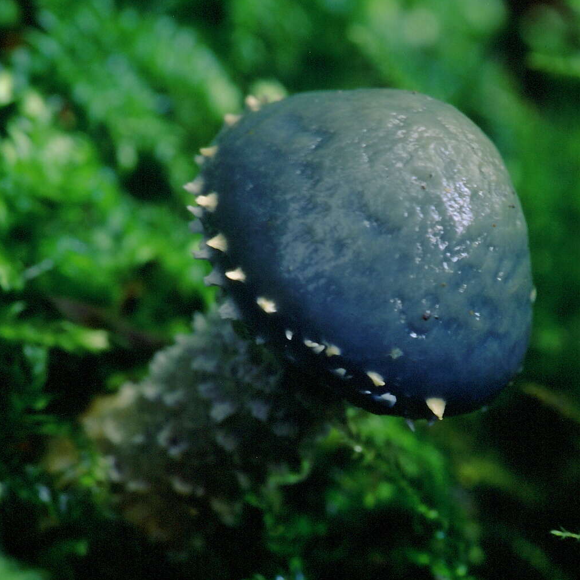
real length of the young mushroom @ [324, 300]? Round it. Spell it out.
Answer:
four centimetres
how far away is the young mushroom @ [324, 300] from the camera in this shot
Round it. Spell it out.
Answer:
six centimetres
